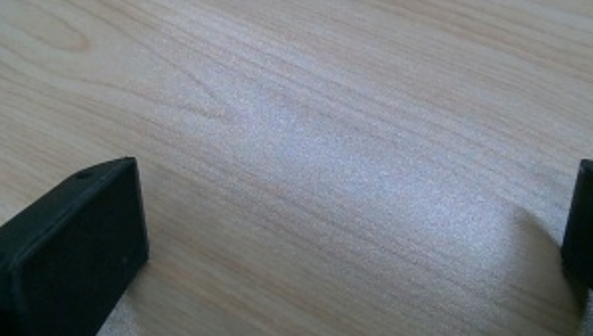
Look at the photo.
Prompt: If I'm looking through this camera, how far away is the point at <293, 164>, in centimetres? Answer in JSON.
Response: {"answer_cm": 10.6}

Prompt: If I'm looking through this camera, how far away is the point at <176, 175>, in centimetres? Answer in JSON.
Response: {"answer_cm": 10.6}

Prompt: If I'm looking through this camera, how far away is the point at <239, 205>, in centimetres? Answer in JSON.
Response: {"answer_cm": 10.2}

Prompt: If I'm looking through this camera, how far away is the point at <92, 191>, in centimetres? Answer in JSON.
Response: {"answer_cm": 6.7}

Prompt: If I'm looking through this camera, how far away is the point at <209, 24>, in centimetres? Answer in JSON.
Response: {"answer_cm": 12.4}

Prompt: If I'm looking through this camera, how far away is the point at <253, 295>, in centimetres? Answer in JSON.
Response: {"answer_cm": 9.4}

